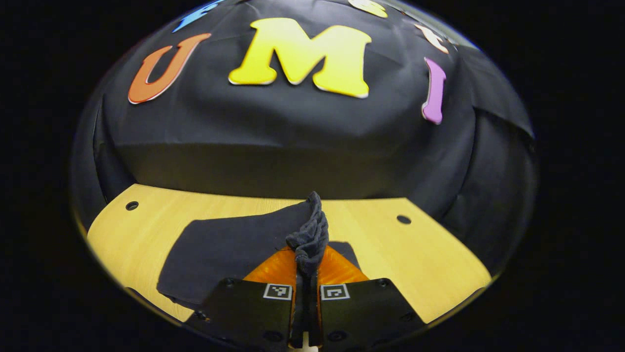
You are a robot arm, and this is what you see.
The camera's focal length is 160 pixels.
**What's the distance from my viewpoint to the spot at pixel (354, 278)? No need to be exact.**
0.07 m

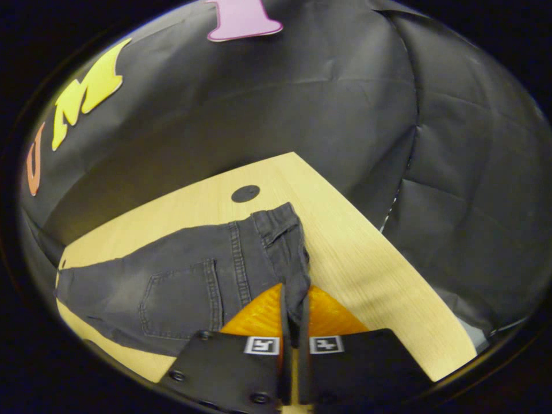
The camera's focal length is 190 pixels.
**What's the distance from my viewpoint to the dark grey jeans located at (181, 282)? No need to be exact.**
0.17 m

